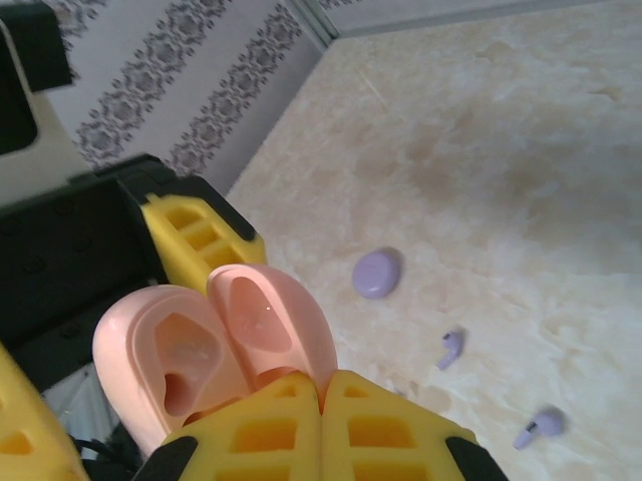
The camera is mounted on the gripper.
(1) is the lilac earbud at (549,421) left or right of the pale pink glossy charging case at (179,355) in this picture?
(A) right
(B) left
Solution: A
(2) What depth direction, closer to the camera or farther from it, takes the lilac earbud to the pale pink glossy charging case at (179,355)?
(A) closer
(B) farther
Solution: A
